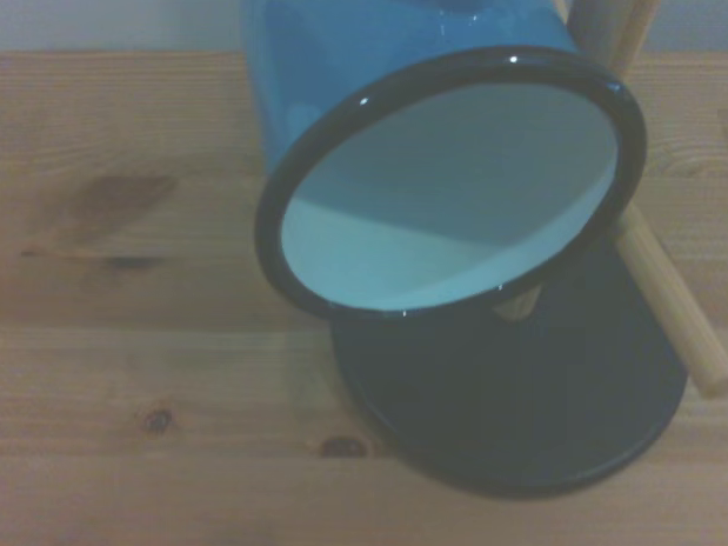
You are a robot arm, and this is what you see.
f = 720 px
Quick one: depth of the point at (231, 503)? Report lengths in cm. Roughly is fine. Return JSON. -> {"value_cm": 29}
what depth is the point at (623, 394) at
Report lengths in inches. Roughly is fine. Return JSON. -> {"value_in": 12}
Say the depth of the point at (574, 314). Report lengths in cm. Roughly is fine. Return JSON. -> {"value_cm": 32}
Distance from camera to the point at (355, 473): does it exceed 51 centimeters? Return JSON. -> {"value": false}
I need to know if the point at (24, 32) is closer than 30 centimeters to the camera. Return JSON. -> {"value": false}
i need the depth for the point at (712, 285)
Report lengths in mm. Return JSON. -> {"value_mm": 335}
